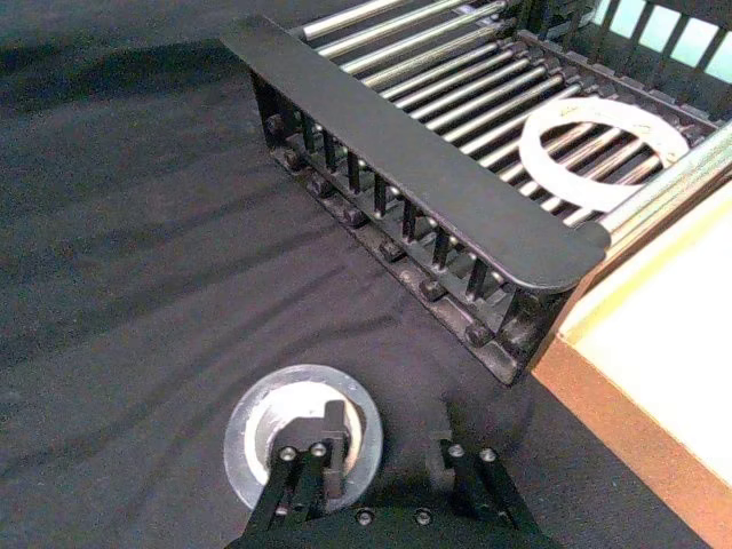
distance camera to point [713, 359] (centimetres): 20.6
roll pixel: [275, 414]
